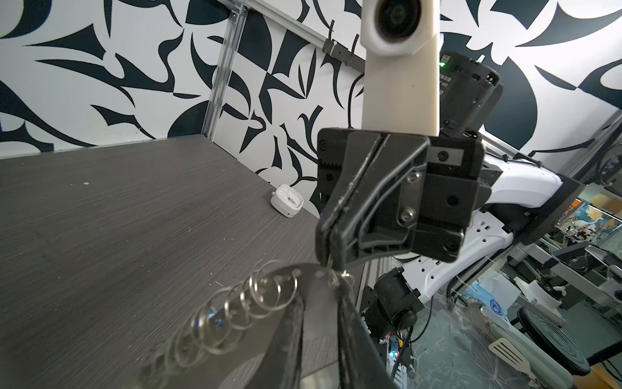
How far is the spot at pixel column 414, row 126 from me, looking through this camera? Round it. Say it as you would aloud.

Fourteen centimetres.

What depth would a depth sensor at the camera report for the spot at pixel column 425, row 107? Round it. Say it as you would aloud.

Thirteen centimetres.

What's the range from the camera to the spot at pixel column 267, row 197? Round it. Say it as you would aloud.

Sixty-nine centimetres.

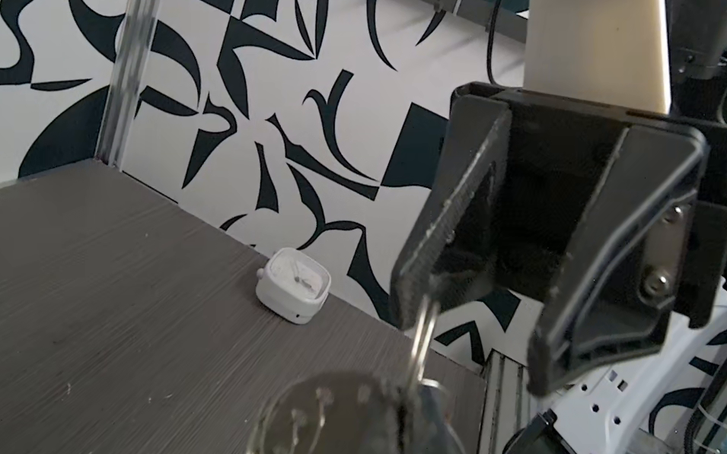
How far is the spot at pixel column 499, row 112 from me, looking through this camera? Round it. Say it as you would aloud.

Seventeen centimetres.

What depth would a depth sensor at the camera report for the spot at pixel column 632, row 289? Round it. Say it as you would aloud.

Sixteen centimetres.

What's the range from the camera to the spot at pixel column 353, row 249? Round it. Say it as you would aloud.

Eighty-five centimetres.

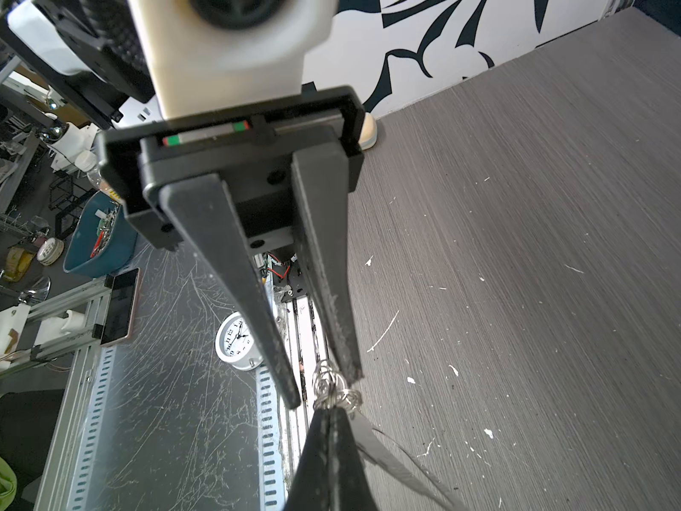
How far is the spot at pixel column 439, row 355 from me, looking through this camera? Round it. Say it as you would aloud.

Forty-one centimetres.

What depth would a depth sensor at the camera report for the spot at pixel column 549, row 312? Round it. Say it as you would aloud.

Forty centimetres.

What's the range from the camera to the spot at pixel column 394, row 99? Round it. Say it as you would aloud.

Seventy-one centimetres.

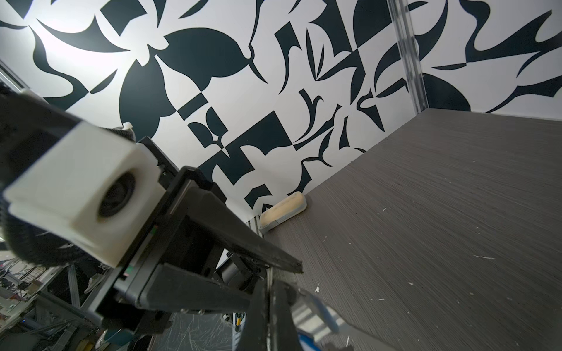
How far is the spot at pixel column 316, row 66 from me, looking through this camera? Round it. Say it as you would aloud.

Sixty-four centimetres.

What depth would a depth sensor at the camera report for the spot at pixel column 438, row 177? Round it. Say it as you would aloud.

Forty-seven centimetres.

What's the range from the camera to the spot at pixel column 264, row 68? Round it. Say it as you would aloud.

Sixty-two centimetres.

